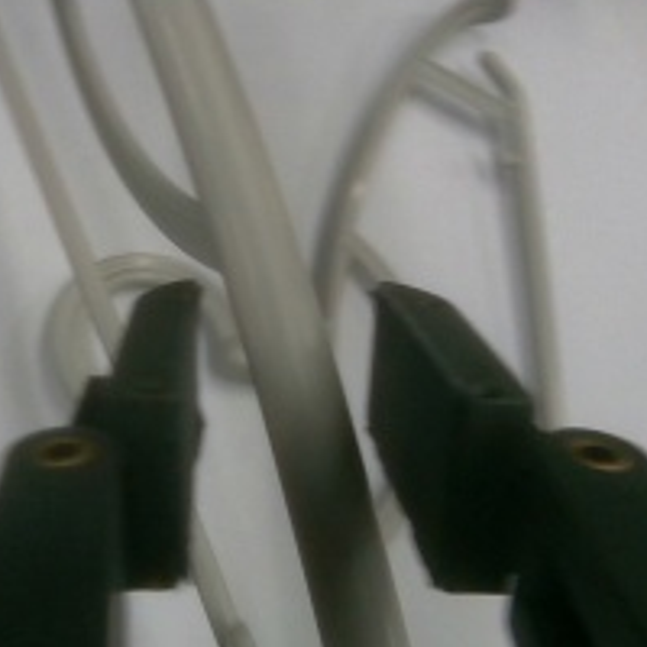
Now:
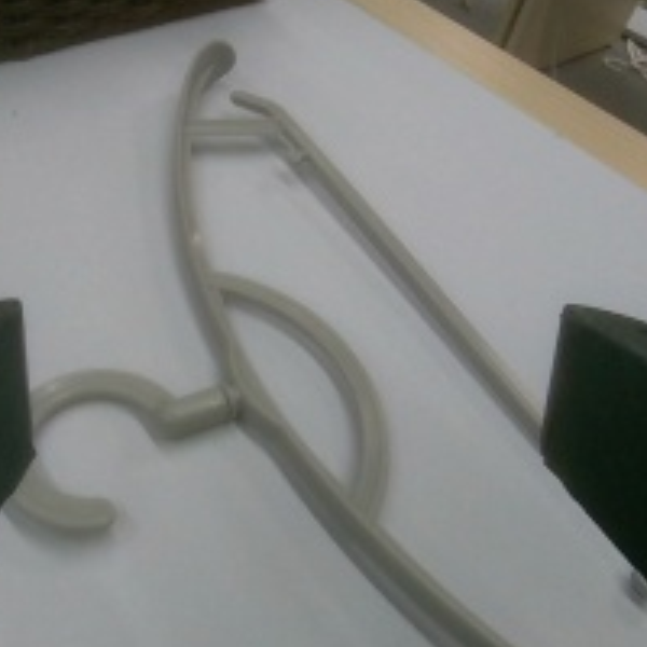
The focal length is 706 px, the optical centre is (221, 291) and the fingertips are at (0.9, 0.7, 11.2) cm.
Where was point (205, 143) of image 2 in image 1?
[424, 90]
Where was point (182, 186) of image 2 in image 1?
[377, 122]
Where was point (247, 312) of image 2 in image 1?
[360, 289]
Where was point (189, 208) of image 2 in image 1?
[369, 151]
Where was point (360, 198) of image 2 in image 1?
[540, 237]
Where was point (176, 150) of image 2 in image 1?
[392, 80]
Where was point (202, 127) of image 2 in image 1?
[431, 71]
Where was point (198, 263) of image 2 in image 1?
[346, 216]
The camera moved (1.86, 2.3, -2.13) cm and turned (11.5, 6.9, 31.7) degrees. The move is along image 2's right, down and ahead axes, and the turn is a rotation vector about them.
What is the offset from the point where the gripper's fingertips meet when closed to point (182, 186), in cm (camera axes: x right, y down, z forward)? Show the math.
Same point in image 1: (377, 122)
Lens distortion: small
Without the rotation = (377, 122) rotated by (-11.5, -6.9, -31.7) degrees = (221, 230)
Parallax in y = 230 - 186 = 44 px
Pixels from centre = 230 - 291 = -61 px
Depth = (focal length · move down - pixels from centre · move ahead) / parallax = (706 · 2.3 - (-61) · (-2.13)) / 44 = (1623.8 - 129.93) / 44 = 1493.87 / 44 = 34.0 cm
Right of the camera = (x - centre x) · depth / focal length = (182 - 221) · 34.0 / 706 = -1.9 cm
Down from the camera = (y - centre y) · depth / focal length = (186 - 291) · 34.0 / 706 = -5.1 cm
Offset = (right, down, depth) - fingertips = (-1.9, -5.1, 34.0) - (0.9, 0.7, 11.2) = (-2.8, -5.8, 22.8) cm
Between the fingers? no
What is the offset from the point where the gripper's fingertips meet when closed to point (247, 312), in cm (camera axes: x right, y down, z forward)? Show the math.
Same point in image 1: (360, 289)
Lens distortion: small
Without the rotation = (360, 289) rotated by (-11.5, -6.9, -31.7) degrees = (295, 374)
Parallax in y = 374 - 312 = 62 px
Pixels from centre = 374 - 291 = 83 px
Depth = (focal length · move down - pixels from centre · move ahead) / parallax = (706 · 2.3 - 83 · (-2.13)) / 62 = (1623.8 - (-176.79)) / 62 = 1800.59 / 62 = 29.0 cm
Right of the camera = (x - centre x) · depth / focal length = (247 - 221) · 29.0 / 706 = 1.1 cm
Down from the camera = (y - centre y) · depth / focal length = (312 - 291) · 29.0 / 706 = 0.9 cm
Offset = (right, down, depth) - fingertips = (1.1, 0.9, 29.0) - (0.9, 0.7, 11.2) = (0.2, 0.2, 17.8) cm
Between the fingers? no
